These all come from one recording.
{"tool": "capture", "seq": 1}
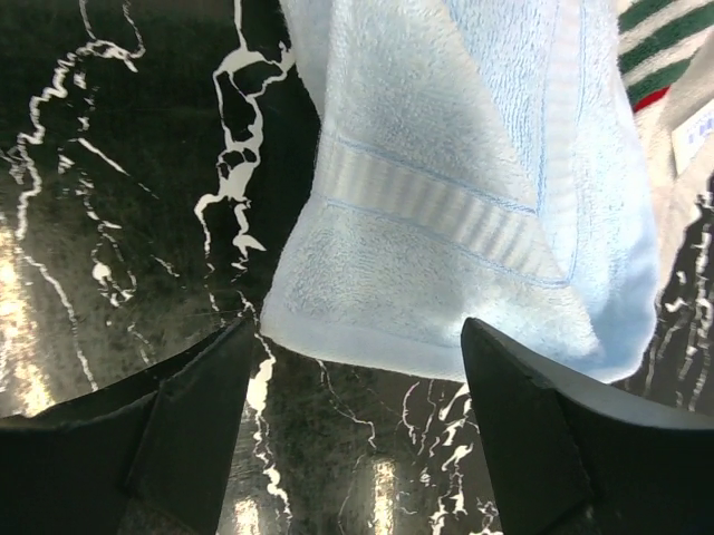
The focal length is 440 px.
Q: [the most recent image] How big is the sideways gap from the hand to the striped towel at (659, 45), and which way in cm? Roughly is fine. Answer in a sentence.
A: My estimate is 13 centimeters to the right.
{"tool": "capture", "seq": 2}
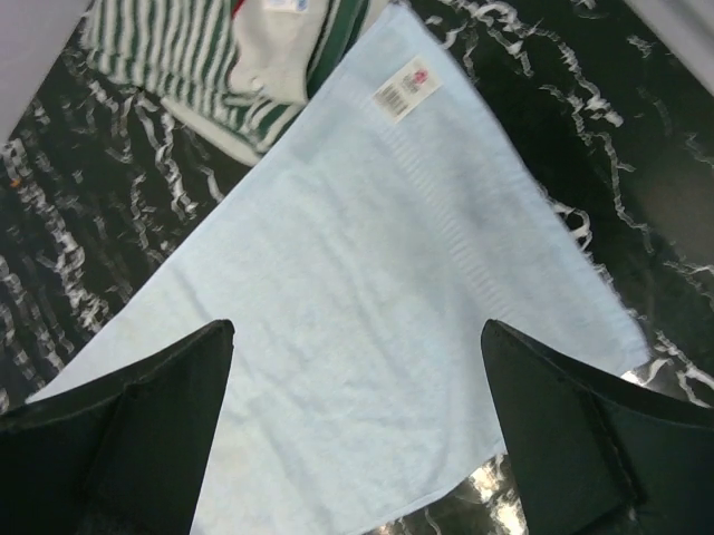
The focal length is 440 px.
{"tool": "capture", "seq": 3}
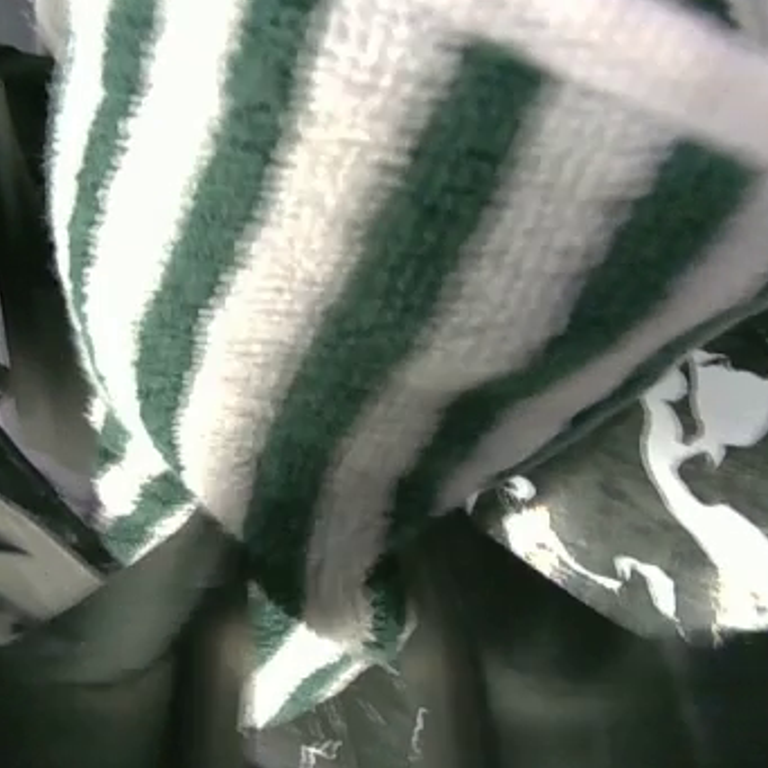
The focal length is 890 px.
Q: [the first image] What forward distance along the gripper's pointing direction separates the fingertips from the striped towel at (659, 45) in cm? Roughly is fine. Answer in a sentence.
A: It's 11 centimeters.
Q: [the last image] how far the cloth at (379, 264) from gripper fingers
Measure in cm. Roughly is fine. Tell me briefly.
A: 7 centimeters, roughly.
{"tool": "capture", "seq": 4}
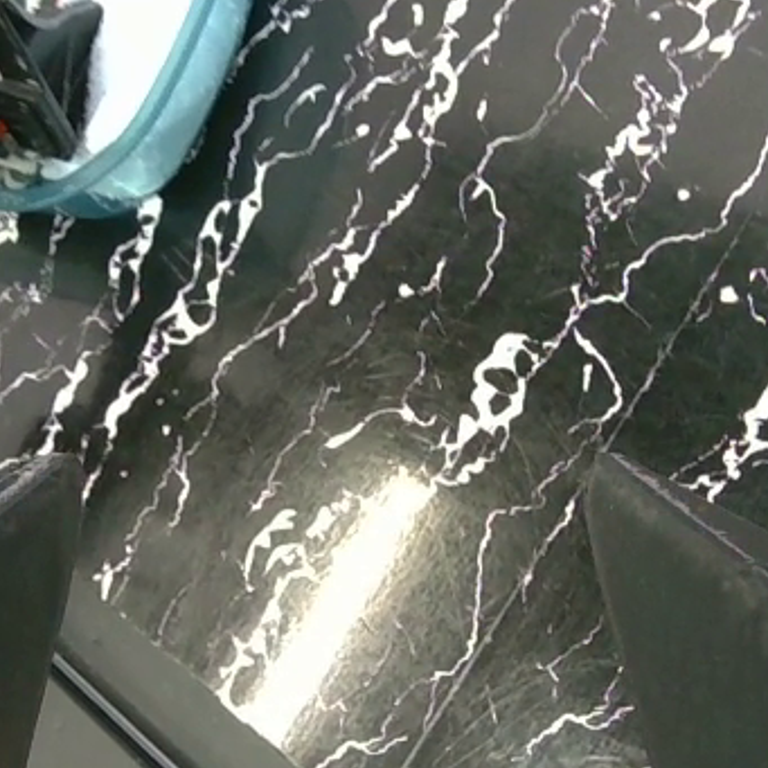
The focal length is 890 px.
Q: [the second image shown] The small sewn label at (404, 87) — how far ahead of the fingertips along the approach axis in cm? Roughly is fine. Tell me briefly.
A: 25 centimeters along the approach axis.
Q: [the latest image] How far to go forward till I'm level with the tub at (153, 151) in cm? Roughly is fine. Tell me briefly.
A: Close to 26 centimeters.
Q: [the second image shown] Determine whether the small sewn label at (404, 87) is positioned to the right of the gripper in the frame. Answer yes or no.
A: Yes
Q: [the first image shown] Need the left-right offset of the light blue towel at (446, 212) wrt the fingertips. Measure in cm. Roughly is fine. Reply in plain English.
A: 3 centimeters to the right to line up with the light blue towel at (446, 212).
